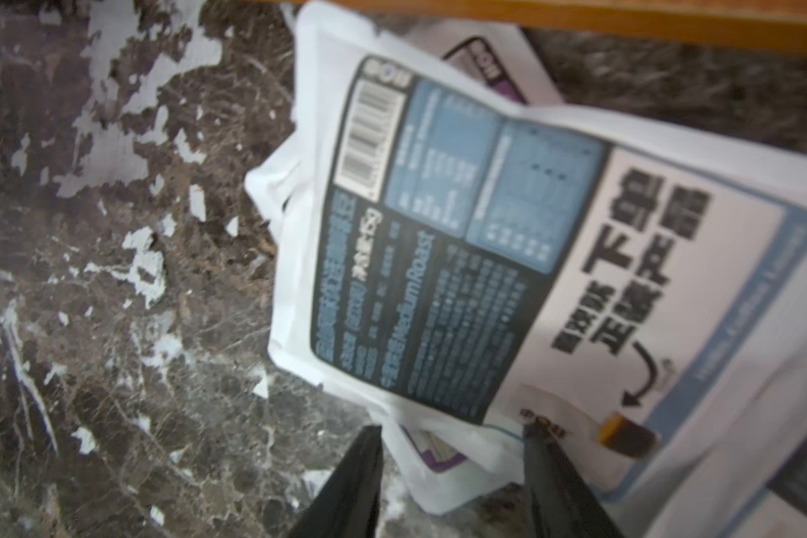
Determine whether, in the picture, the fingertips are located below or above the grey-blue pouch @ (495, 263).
In the picture, the fingertips are below the grey-blue pouch @ (495, 263).
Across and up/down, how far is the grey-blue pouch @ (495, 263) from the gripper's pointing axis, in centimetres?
Aligning the claw with the grey-blue pouch @ (495, 263) in the tool frame takes 1.0 cm to the right and 5.0 cm up.
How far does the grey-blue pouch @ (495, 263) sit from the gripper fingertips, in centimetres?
About 5.1 cm straight-line.
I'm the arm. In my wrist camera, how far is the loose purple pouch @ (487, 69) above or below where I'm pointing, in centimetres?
8.8 cm up relative to the gripper axis.
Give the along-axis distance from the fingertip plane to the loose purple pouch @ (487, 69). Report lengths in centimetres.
Approximately 4.9 cm.
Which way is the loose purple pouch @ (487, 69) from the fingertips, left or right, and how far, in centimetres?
1.0 cm to the right to line up with the loose purple pouch @ (487, 69).
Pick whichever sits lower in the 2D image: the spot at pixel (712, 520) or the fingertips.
In the 2D image, the spot at pixel (712, 520) appears lower than the fingertips.
